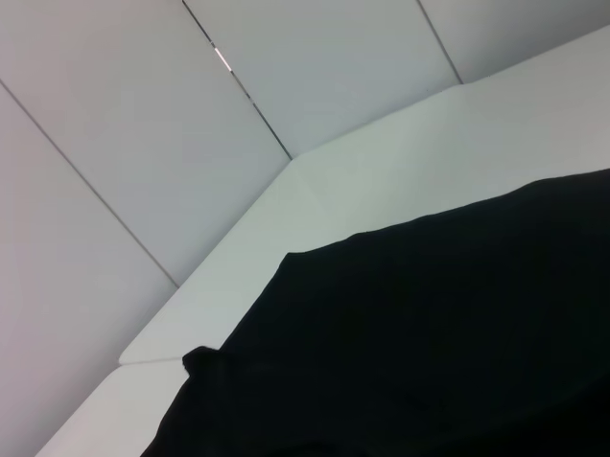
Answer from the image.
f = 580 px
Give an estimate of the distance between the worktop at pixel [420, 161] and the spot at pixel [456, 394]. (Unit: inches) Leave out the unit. 18.2
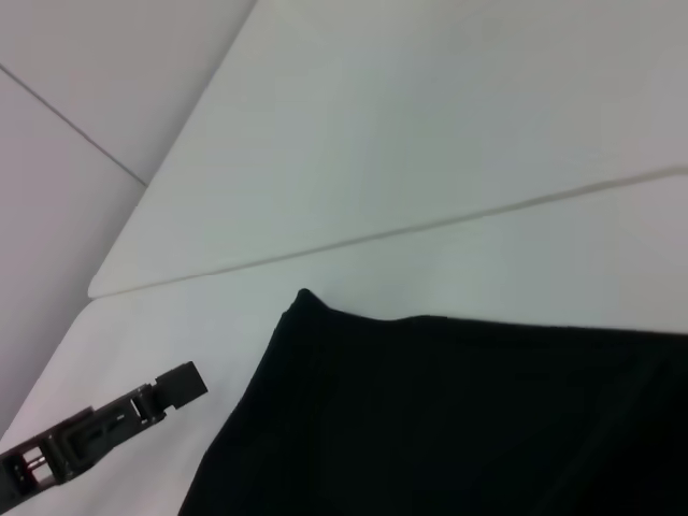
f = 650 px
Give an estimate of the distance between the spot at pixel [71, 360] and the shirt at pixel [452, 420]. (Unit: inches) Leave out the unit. 19.1
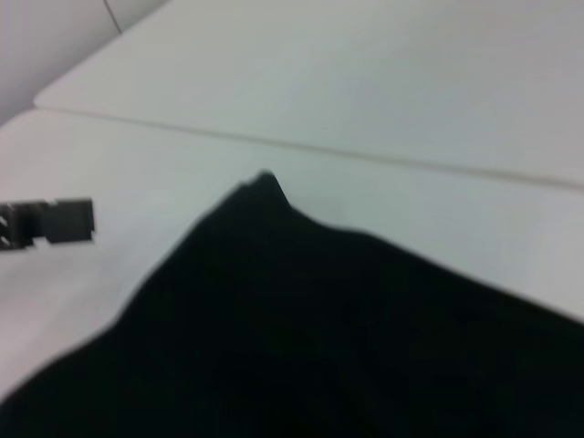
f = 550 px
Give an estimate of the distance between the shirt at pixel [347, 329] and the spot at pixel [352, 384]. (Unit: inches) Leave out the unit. 1.2
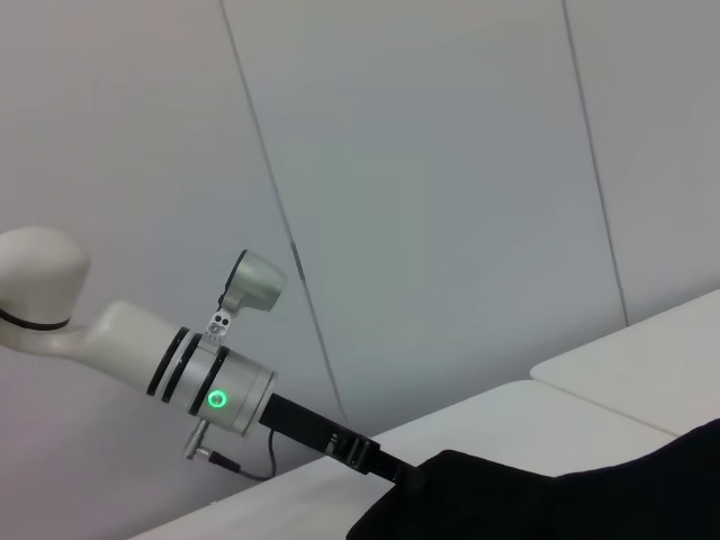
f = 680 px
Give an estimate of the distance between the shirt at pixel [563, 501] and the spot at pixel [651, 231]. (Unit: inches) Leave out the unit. 19.4
